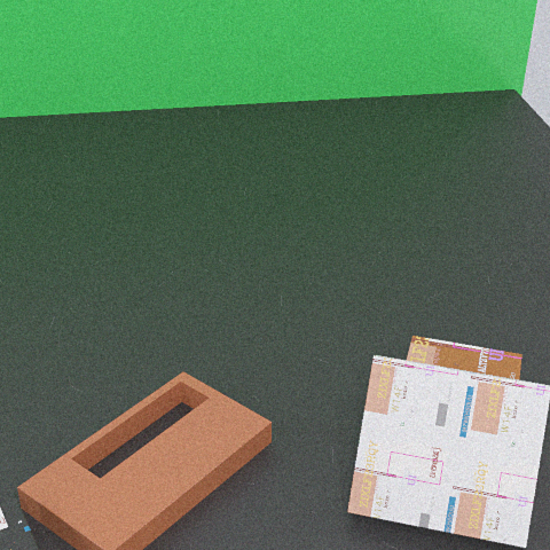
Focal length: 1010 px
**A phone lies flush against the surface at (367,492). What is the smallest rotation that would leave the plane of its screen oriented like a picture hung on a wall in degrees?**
37

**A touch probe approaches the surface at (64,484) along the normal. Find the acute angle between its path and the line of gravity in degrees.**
0

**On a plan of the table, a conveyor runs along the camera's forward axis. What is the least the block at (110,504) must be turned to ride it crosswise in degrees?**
50

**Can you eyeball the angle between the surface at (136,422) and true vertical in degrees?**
0

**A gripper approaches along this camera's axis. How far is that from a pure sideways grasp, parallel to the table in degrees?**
34

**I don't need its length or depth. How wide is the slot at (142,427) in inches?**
1.2

